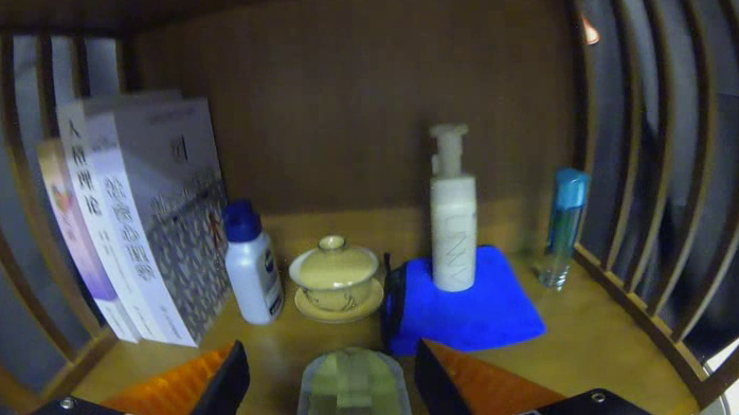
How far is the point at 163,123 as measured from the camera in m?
0.255

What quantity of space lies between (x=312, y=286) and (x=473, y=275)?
16.0 centimetres

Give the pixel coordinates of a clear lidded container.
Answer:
(353,414)

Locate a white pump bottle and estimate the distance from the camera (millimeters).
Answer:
(454, 215), 312 millimeters

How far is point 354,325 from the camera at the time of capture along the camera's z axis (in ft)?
1.008

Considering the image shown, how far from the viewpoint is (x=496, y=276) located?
0.342 metres

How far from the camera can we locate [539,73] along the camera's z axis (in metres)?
0.347

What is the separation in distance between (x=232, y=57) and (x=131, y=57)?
13.8cm

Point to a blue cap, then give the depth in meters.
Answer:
[242,221], 0.276 meters

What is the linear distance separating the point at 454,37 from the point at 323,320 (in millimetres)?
361

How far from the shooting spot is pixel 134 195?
0.214 metres

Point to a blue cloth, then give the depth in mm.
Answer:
[483,314], 287 mm

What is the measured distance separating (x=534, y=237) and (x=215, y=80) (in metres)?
0.448

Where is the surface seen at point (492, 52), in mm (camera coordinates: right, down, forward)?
(144, -196, 337)

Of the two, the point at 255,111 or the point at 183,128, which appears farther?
the point at 255,111

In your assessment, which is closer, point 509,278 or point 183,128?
point 183,128

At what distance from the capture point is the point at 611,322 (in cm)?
25.9

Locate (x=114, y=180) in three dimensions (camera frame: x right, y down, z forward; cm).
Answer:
(-18.6, -2.3, 20.5)

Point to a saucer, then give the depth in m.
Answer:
(353, 314), 0.306 m

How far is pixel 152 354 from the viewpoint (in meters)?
0.257

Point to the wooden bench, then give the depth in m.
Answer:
(594,338), 0.246 m

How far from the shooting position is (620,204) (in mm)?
292

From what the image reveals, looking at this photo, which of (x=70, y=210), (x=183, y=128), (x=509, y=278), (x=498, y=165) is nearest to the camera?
(x=70, y=210)
